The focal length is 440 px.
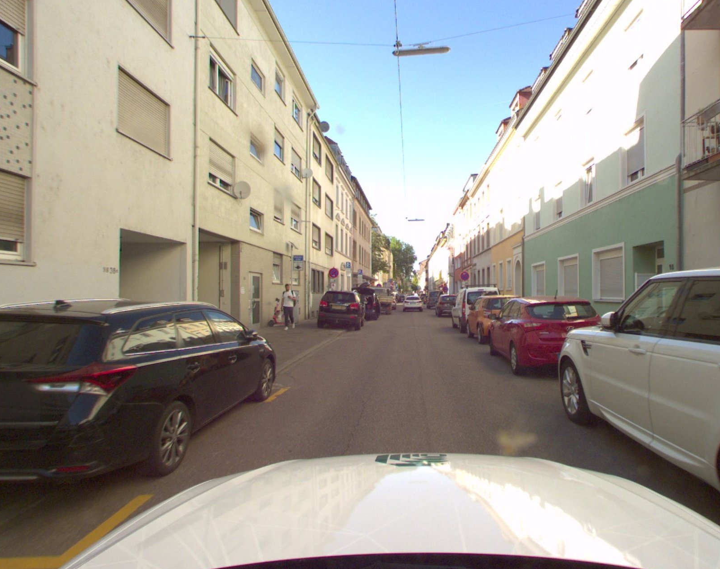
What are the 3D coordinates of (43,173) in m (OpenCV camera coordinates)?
(-5.09, -1.79, 7.72)

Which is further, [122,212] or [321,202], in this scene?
[321,202]

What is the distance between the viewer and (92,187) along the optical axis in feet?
28.8

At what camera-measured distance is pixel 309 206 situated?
25.9m

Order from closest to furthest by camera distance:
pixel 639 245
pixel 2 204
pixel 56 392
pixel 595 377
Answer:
pixel 56 392 → pixel 595 377 → pixel 2 204 → pixel 639 245

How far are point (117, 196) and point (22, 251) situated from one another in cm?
190

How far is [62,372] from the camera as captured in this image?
130 inches

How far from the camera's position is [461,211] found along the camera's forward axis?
49.2 metres

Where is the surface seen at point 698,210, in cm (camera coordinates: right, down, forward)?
(709, -152, 841)

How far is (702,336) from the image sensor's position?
273 cm

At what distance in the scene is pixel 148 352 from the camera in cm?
385

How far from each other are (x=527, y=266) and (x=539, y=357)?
15.4m

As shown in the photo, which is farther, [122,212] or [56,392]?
[122,212]

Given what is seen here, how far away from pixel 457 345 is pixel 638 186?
6.44 m

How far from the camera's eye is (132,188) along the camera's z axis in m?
9.97

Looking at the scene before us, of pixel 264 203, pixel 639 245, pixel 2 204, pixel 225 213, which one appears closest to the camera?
pixel 2 204

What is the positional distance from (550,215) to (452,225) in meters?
41.7

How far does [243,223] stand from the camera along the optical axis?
53.3 ft

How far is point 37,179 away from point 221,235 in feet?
22.6

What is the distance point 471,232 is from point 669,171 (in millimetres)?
32343

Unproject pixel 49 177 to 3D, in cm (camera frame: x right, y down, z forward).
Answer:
(-506, -173, 781)

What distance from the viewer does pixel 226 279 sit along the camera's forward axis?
631 inches

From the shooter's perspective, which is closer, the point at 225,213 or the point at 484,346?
the point at 484,346
